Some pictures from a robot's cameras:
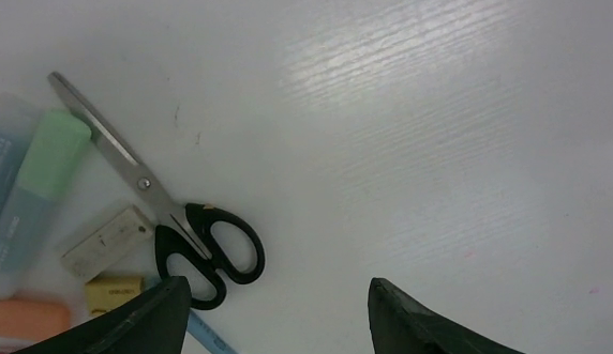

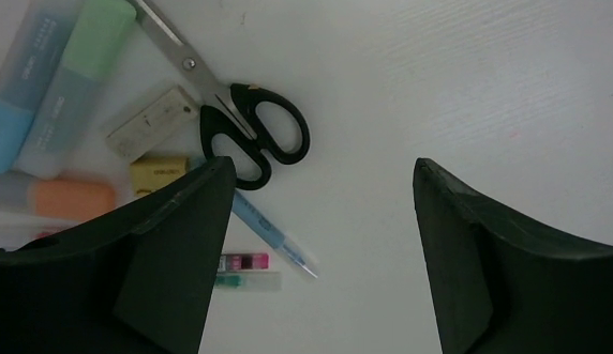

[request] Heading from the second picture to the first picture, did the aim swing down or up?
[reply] up
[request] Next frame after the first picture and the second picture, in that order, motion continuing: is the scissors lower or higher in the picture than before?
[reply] higher
